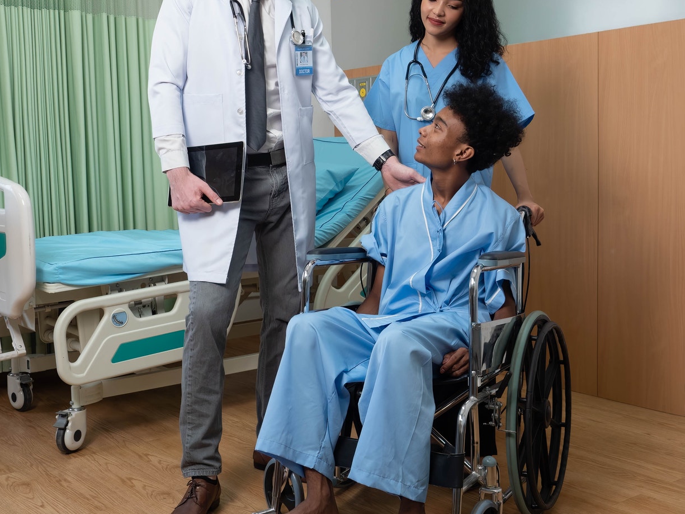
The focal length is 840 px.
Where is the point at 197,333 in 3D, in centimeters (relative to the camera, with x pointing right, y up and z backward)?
(-37, -19, -211)

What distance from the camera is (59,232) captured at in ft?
11.4

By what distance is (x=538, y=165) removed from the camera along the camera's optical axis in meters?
3.37

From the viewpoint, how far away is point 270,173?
7.15 ft

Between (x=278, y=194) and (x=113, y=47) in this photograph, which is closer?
(x=278, y=194)

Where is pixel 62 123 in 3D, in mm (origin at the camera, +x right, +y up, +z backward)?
(-1176, 562, -3458)

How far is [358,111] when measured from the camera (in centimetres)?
233

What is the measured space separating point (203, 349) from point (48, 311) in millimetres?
1065

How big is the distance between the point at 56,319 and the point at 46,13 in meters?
1.30

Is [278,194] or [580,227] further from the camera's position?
[580,227]

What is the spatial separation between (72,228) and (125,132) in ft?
1.59

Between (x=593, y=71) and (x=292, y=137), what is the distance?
1.49m

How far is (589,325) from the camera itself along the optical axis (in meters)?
3.26

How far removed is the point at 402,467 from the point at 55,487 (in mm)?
1181

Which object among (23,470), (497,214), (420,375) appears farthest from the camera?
(23,470)

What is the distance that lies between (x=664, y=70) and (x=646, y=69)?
64mm

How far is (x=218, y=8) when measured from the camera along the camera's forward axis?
6.91 feet

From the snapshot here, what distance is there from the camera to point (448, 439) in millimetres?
2079

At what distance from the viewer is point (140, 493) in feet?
7.65

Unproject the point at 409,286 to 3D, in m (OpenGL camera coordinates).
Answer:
(0.16, -0.07, -2.06)

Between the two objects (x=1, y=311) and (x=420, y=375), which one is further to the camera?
(x=1, y=311)

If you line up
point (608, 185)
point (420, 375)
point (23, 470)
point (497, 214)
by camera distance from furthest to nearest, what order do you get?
point (608, 185) > point (23, 470) > point (497, 214) > point (420, 375)

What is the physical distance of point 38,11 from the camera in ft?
11.0
